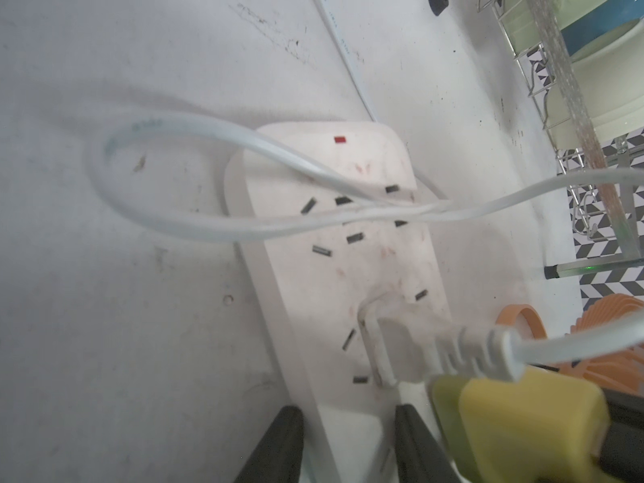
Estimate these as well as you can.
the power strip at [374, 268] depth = 112 mm
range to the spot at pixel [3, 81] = 67 mm
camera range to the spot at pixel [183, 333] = 83 mm
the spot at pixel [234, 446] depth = 87 mm
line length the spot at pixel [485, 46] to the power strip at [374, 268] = 357 mm
